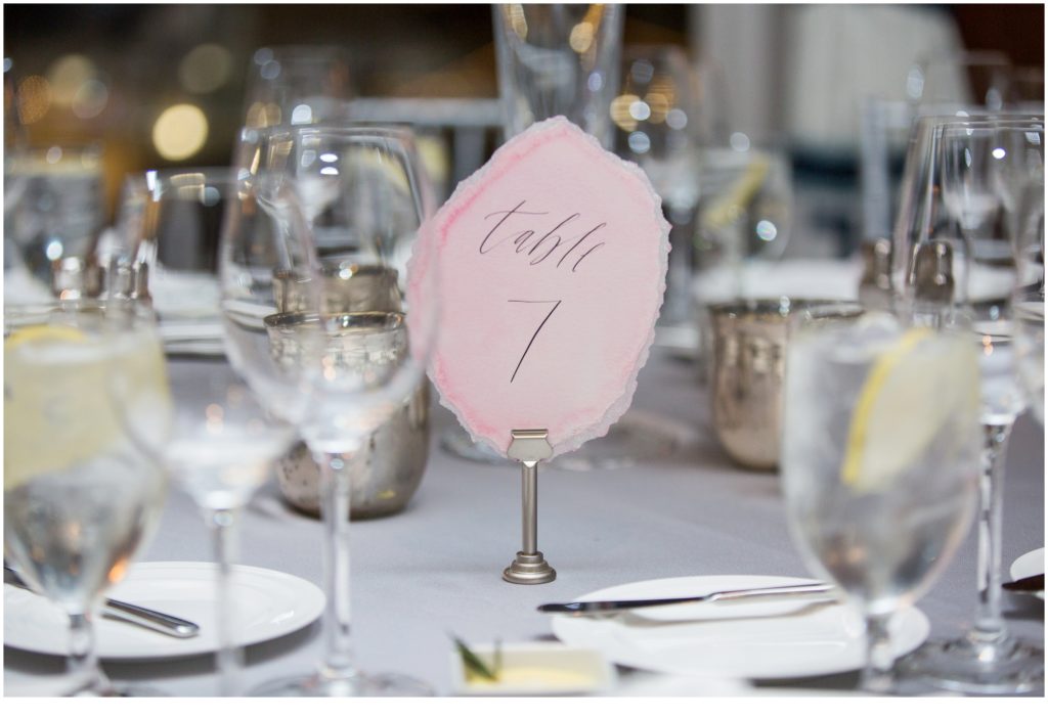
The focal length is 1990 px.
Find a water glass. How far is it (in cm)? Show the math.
Location: (879, 462)
Edge pixels: (873, 312), (882, 688)
Span in the image = sqrt((882 - 873)**2 + (688 - 312)**2) = 376 px
Real span ~ 13.6 cm
Depth = focal length * real span / span in the image = 1990 * 13.6 / 376 = 72.0 cm
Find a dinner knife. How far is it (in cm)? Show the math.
Location: (703, 597)
Edge pixels: (539, 611), (833, 587)
Span in the image = sqrt((833 - 539)**2 + (611 - 587)**2) = 295 px
Real span ~ 12.4 cm
Depth = focal length * real span / span in the image = 1990 * 12.4 / 295 = 83.6 cm
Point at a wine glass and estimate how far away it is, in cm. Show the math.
Location: (316, 344)
Edge pixels: (320, 126), (342, 690)
Span in the image = sqrt((342 - 320)**2 + (690 - 126)**2) = 564 px
Real span ~ 22.5 cm
Depth = focal length * real span / span in the image = 1990 * 22.5 / 564 = 79.4 cm
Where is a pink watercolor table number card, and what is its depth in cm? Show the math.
Location: (547, 300)
Edge pixels: (512, 579), (565, 121)
Span in the image = sqrt((565 - 512)**2 + (579 - 121)**2) = 461 px
Real span ~ 20.7 cm
Depth = focal length * real span / span in the image = 1990 * 20.7 / 461 = 89.4 cm
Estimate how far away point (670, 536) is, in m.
0.991
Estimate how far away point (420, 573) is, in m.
0.922
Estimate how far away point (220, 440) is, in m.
0.733
